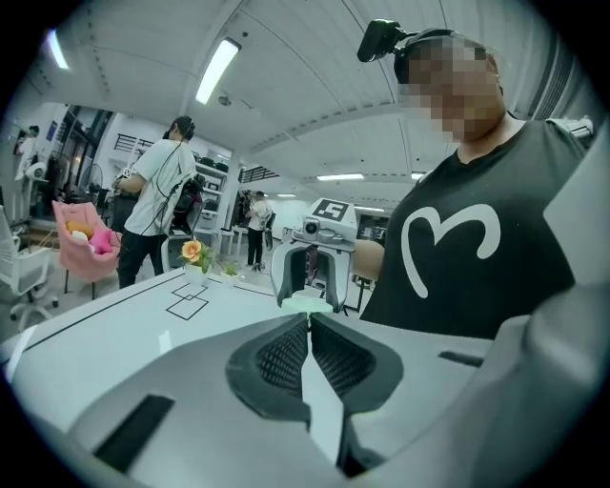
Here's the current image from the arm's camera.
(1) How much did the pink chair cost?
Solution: The photo can't show what the pink chair cost, so I can't tell.
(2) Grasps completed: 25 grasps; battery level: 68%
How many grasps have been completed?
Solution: 25 grasps have been completed.
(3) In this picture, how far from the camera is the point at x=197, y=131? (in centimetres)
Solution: About 225.5 centimeters.
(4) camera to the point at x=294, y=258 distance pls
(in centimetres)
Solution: About 20.7 centimeters.
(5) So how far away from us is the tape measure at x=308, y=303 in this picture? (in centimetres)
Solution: About 13.8 centimeters.
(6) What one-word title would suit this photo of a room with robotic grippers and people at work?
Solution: Robotics
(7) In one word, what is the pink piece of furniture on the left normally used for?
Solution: Sitting
